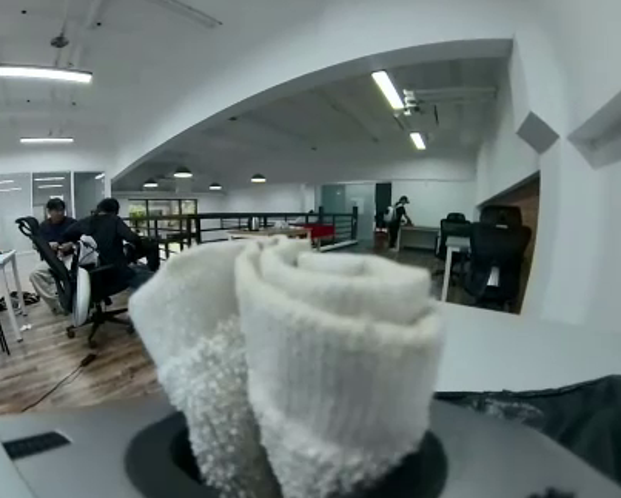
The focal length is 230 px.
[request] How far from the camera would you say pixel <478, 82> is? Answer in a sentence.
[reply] I'd say 257 centimeters.
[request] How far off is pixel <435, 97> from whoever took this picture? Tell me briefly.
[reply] 285 centimeters or so.
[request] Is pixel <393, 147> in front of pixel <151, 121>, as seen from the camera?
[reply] no
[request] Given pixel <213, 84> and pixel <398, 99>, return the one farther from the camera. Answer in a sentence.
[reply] Pixel <398, 99> sits farther back.
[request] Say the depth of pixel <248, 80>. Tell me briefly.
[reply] About 196 centimeters.
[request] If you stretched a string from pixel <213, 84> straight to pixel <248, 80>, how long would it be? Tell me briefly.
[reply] About 67 centimeters.
